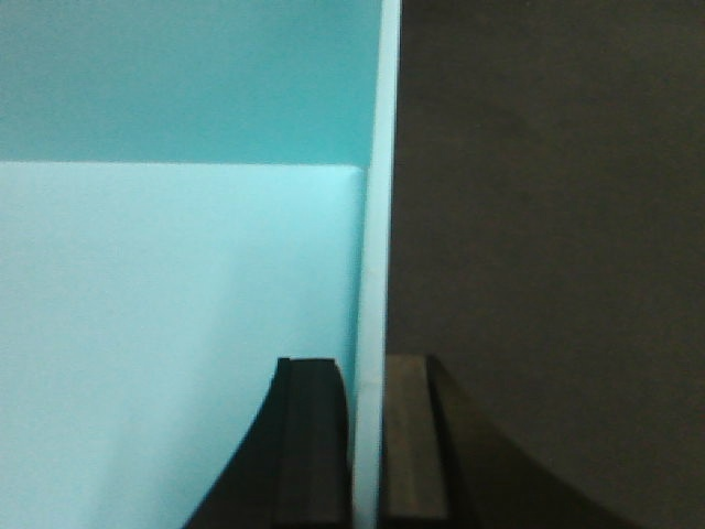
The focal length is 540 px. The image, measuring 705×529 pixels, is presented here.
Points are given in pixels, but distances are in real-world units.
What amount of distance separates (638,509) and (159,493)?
0.347m

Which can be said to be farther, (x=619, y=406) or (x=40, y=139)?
(x=619, y=406)

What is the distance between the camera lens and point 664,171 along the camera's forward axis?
0.594m

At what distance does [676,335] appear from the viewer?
0.471 m

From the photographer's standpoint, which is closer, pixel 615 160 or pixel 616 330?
pixel 616 330

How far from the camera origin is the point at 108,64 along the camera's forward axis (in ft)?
0.755

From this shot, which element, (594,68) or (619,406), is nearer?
(619,406)

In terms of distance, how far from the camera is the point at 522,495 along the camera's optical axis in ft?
0.246

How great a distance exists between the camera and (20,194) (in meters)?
0.238

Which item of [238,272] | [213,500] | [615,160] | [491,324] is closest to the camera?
[213,500]

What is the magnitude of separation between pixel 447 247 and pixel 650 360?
0.650 feet

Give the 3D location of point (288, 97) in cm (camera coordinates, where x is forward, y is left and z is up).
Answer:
(23.5, 2.7, 6.4)

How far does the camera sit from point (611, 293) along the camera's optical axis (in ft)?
1.649

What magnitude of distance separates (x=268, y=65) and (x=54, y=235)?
11.1 centimetres

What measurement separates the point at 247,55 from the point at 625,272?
1.410 ft

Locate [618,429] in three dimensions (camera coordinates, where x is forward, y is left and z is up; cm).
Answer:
(41.9, -20.1, -13.9)

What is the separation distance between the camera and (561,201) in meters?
0.601

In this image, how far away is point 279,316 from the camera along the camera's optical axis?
0.215m

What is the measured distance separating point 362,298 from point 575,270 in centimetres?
46.6

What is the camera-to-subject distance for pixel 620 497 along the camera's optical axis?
15.58 inches

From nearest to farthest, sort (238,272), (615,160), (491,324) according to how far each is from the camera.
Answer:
(238,272) → (491,324) → (615,160)

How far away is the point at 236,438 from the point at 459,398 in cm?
13.1

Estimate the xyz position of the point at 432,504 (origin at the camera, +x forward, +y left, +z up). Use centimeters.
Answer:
(7.3, -1.1, -3.4)
